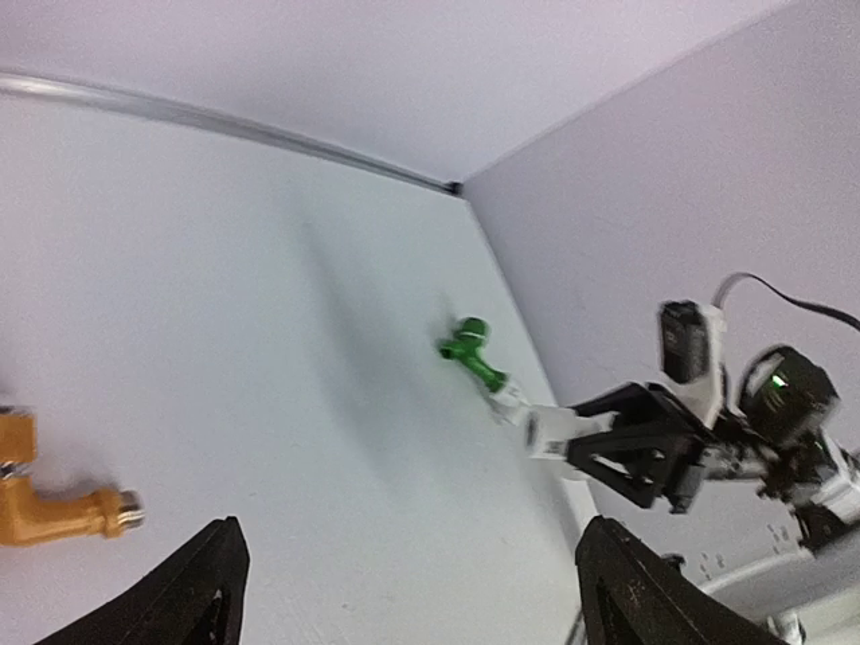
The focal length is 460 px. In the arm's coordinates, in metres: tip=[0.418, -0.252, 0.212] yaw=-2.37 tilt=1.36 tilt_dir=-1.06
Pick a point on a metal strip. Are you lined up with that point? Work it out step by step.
Metal strip: pixel (109, 100)
Spot straight below the gripper: (131, 579)
Gap right in the image ~ -0.186 m
Gap up in the image ~ 0.309 m
Image right, in the arm's axes = (cos(yaw), sin(yaw)) = (cos(-2.37), sin(-2.37)) = (-0.717, -0.697)
Image up, in the arm's axes = (-sin(yaw), cos(yaw)) = (0.697, -0.717)
Move = gap right * image right + gap up * image up = -0.186 * (-0.717, -0.697) + 0.309 * (0.697, -0.717) = (0.349, -0.092) m
Target = tip + move = (0.418, -0.252) + (0.349, -0.092) = (0.767, -0.344) m
Distance to move = sqrt(0.349**2 + (-0.092)**2) = 0.361 m
Lined up (within 0.02 m)? 0.361 >= 0.02, so no
